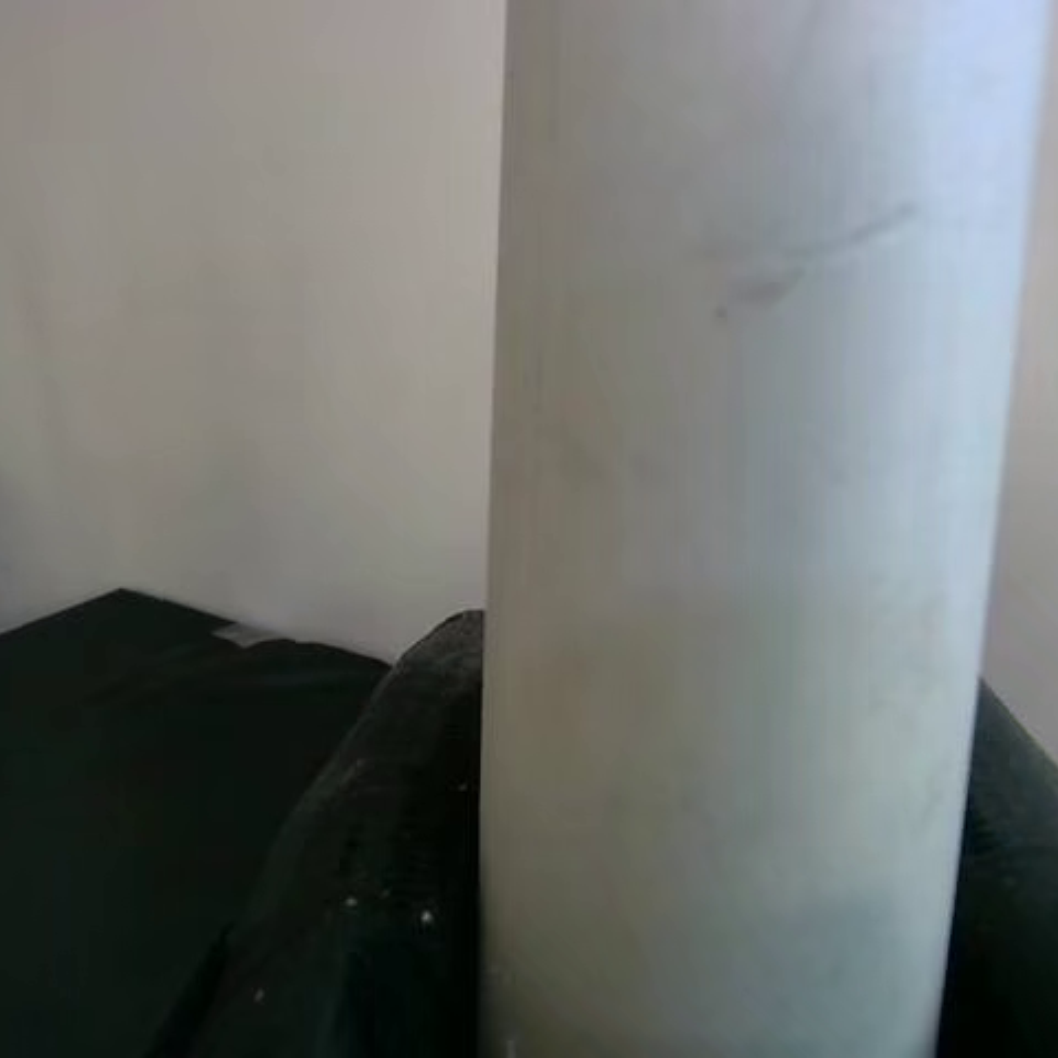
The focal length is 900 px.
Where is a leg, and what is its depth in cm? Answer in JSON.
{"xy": [754, 505], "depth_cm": 5.4}
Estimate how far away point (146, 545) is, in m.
0.811
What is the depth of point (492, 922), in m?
0.062
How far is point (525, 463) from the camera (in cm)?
5.9
